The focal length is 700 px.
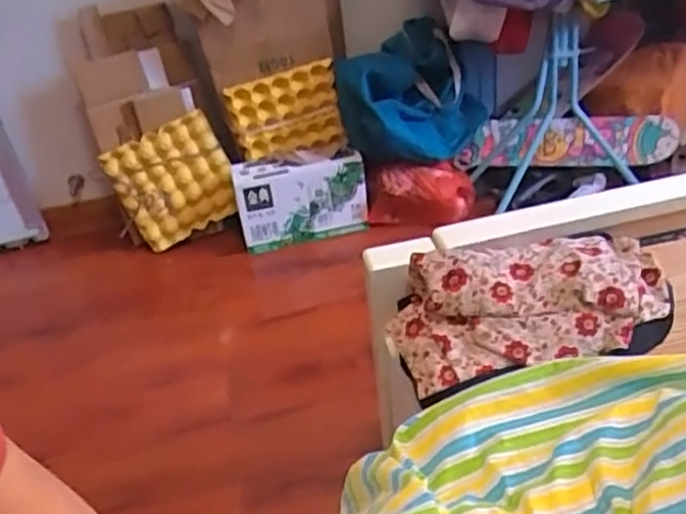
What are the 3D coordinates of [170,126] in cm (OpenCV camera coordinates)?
(-43.7, -33.0, 177.2)

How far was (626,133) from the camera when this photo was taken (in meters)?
1.773

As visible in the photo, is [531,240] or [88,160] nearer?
[531,240]

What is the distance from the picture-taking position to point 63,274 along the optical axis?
1873 millimetres

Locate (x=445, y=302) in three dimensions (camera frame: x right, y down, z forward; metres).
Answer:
(0.122, 0.054, 0.829)

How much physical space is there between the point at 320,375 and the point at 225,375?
0.206 m

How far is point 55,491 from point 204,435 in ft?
3.418

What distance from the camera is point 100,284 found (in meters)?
1.823

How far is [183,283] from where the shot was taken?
176.7 cm

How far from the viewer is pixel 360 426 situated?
131.1 cm

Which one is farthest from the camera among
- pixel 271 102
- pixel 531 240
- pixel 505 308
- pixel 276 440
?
pixel 271 102

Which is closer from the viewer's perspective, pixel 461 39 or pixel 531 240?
pixel 531 240

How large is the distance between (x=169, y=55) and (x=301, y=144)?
404mm

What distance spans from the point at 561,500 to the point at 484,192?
1352 millimetres

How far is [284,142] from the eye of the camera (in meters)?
1.826

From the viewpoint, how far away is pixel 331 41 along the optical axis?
170.3 cm

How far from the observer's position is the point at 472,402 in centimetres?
73.5

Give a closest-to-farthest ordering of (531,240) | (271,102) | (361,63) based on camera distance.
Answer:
(531,240)
(361,63)
(271,102)

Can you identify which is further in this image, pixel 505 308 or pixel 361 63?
pixel 361 63

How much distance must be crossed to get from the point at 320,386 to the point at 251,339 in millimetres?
262

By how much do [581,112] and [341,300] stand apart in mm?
824

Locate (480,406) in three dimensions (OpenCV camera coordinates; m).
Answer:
(0.143, 0.156, 0.729)

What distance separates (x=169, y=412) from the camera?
4.781ft
